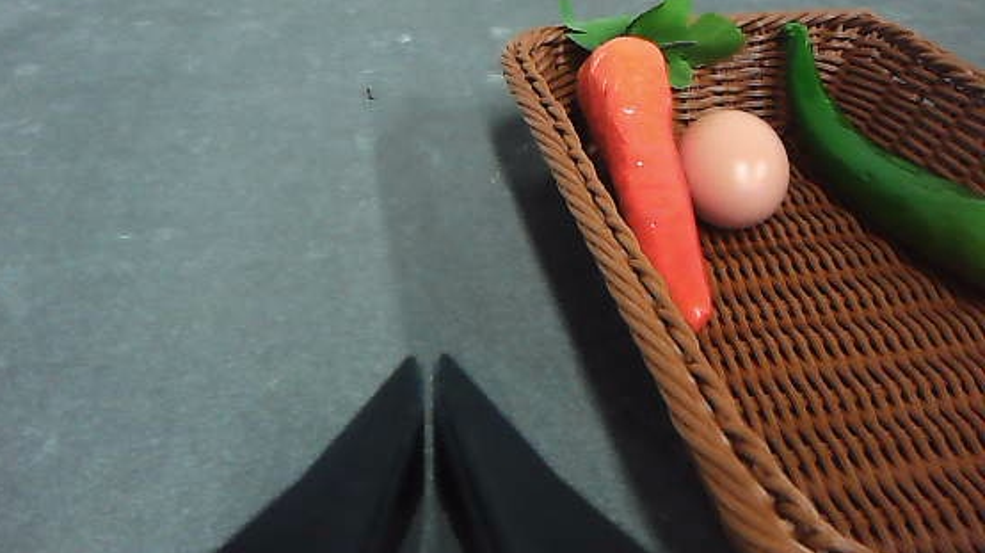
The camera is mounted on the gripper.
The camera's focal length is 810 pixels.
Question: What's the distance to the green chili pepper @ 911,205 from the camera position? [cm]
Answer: 31

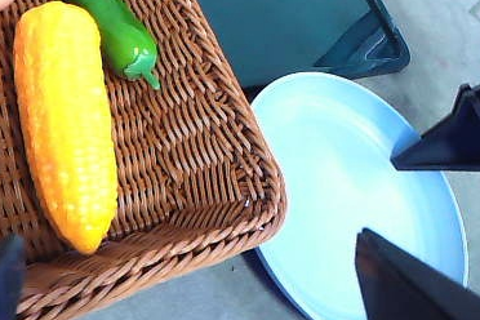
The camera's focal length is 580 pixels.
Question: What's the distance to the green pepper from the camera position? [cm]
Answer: 35

